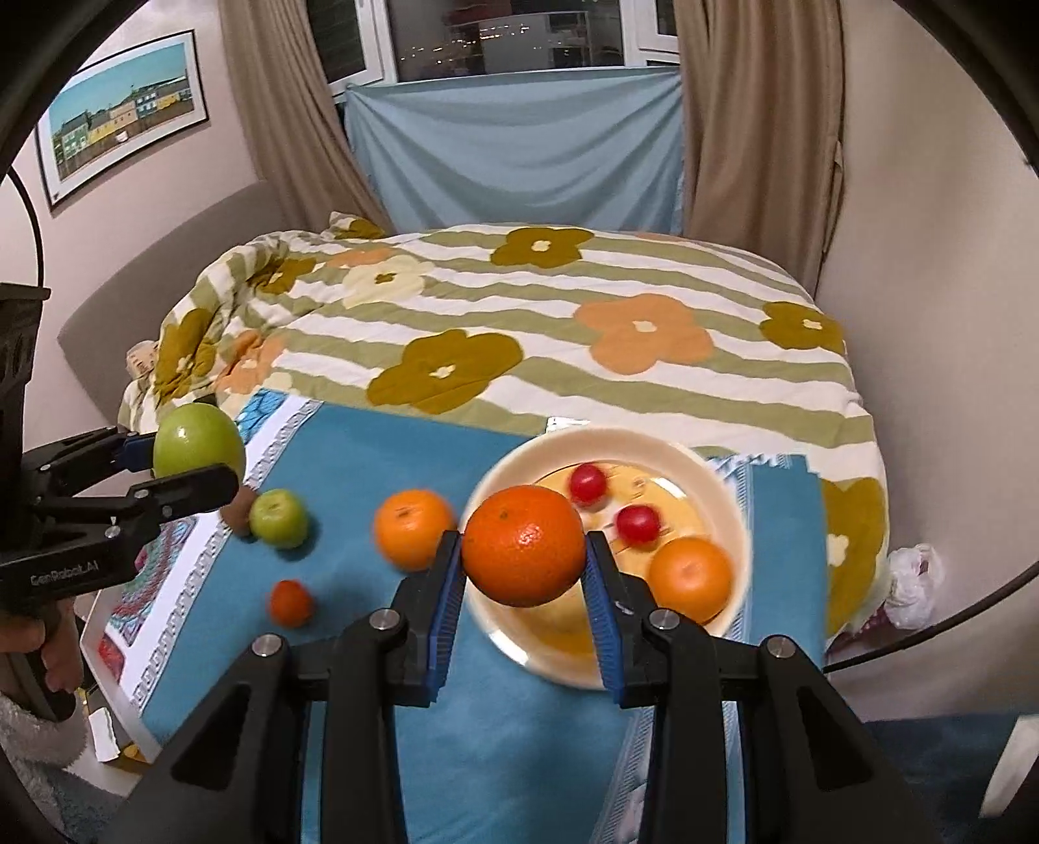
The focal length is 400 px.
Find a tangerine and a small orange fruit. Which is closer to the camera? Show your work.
Tangerine: at (690, 572), depth ≈ 21.3 cm
Small orange fruit: at (525, 537), depth ≈ 10.1 cm
Depths: 10.1 < 21.3
Closer: small orange fruit
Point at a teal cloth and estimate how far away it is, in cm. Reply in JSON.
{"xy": [564, 147], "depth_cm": 112.2}
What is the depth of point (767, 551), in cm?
25.6
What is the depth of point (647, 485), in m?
0.307
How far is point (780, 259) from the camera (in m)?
1.071
